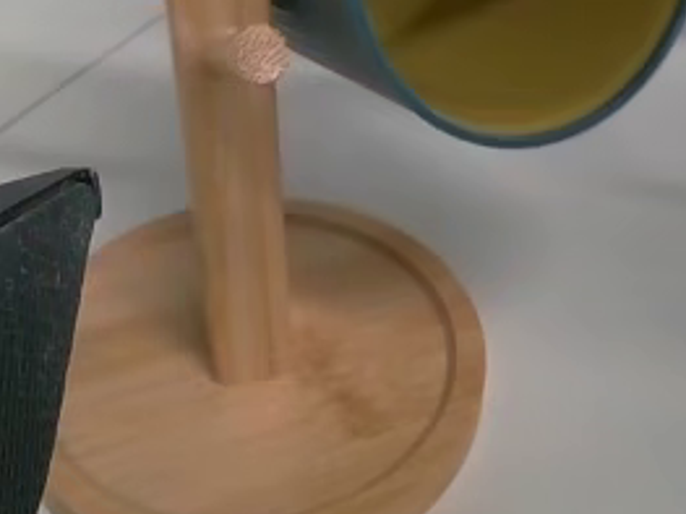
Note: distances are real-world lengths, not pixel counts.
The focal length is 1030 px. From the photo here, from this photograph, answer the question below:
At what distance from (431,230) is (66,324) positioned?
0.252m

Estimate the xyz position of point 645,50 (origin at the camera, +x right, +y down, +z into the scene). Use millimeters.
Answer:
(63, -43, 211)

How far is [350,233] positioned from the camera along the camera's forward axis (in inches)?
12.57

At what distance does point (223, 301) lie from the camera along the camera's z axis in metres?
0.260

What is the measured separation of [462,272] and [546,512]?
0.087m

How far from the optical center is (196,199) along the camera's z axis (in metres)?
0.242

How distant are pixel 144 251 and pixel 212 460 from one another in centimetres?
7.6

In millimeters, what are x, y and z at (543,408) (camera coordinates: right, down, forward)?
(55, 41, 288)

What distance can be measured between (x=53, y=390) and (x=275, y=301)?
0.176m

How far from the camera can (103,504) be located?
0.840ft

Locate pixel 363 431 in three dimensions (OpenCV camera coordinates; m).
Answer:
(0.005, 0.044, 0.268)

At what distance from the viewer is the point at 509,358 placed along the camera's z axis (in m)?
0.300

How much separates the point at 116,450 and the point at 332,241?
9.2cm

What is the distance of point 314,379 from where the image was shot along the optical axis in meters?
0.279

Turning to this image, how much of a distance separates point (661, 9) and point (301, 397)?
0.134 m

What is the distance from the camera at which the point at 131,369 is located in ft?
0.924

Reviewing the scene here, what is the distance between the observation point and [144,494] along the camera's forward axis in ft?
0.843

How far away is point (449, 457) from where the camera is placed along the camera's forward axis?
0.267 m
